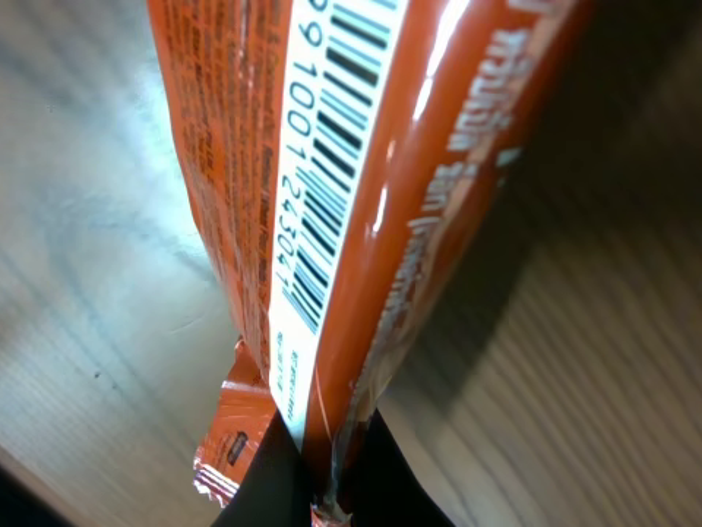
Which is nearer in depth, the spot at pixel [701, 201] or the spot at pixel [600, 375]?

The spot at pixel [701, 201].

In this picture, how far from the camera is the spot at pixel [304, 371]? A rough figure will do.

6 centimetres.

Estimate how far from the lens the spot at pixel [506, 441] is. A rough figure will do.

16 centimetres.

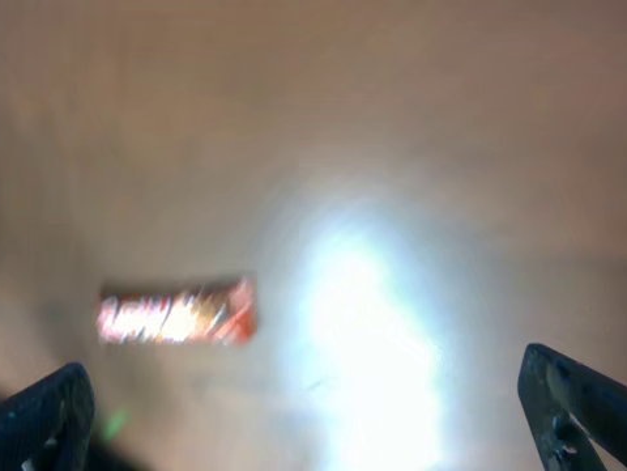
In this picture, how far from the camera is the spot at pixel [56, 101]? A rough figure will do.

38 centimetres.

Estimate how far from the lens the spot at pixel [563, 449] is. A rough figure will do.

8 centimetres.

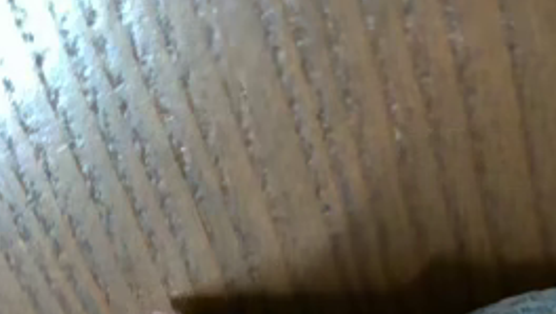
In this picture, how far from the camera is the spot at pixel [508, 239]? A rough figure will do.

8 centimetres.

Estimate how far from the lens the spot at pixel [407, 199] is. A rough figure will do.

8 centimetres.

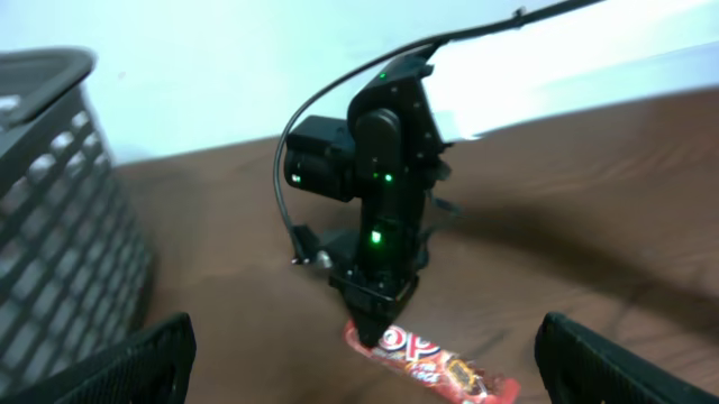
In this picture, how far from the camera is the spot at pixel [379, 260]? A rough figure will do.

32 centimetres.

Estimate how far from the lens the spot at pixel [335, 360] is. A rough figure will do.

39 centimetres.

